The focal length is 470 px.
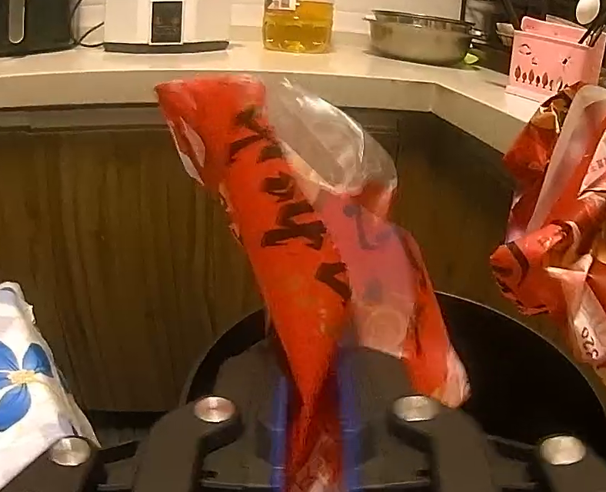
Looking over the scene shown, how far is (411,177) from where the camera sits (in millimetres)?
782

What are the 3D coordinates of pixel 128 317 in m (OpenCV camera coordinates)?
(-0.316, 0.133, 0.816)

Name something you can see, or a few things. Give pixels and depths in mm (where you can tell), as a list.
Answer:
- black trash bin [541, 393]: 269 mm
- floral cloth [11, 377]: 306 mm
- long red snack wrapper [303, 239]

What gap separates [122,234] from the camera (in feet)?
2.424

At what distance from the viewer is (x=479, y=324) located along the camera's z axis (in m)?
0.305

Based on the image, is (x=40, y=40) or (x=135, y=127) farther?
(x=40, y=40)

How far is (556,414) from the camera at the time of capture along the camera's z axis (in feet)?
0.830

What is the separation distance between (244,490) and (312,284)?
0.045 meters

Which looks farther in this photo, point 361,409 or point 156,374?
point 156,374

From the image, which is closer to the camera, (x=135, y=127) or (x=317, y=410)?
(x=317, y=410)

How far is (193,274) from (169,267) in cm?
4.2

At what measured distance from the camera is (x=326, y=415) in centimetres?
9.8

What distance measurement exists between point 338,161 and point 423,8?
1247mm

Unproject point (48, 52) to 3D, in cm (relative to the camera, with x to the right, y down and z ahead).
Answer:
(-54.9, -39.9, 84.8)

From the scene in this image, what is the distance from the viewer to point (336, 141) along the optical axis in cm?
14.5

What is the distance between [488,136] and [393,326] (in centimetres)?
49.5

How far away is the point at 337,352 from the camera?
0.103m

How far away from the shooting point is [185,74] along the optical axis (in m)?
0.625
